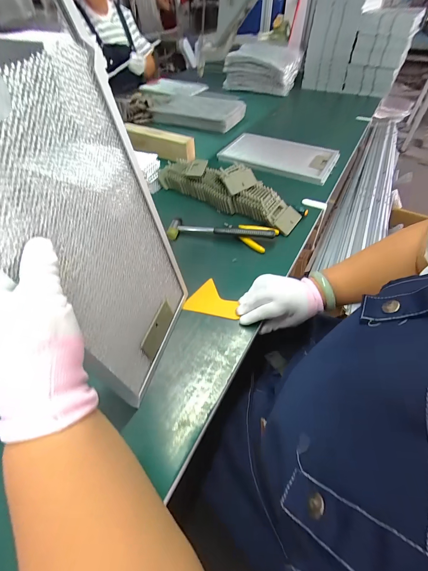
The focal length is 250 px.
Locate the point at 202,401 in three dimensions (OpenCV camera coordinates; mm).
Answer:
(-17, 162, 353)

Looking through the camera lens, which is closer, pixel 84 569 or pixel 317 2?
pixel 84 569

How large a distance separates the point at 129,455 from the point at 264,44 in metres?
1.747

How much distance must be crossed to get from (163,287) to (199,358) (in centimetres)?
12.3

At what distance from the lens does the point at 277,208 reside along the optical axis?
59.0cm

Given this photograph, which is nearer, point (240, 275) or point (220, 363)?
point (220, 363)

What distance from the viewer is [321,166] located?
745 mm

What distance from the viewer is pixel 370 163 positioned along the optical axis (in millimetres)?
944

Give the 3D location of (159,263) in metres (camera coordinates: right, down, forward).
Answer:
(-0.080, -0.032, 0.373)

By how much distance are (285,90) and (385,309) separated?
136.0cm

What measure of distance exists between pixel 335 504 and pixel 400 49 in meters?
1.652

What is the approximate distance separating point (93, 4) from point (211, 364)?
1.805 metres

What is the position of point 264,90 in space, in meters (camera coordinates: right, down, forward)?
(0.244, -0.943, 1.245)

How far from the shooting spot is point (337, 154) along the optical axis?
2.549ft

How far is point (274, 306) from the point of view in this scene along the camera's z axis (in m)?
0.400

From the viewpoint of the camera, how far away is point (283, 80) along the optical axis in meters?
1.181

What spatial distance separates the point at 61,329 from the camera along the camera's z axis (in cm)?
17.1

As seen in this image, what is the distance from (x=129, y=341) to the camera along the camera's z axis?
332 millimetres

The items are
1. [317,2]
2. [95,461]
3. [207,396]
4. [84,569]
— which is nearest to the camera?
[84,569]

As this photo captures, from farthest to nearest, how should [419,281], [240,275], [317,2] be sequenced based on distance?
[317,2] > [240,275] > [419,281]

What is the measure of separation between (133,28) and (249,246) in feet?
4.788

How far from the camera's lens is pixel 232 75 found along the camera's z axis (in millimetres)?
1207

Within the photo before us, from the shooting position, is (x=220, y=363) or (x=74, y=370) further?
(x=220, y=363)
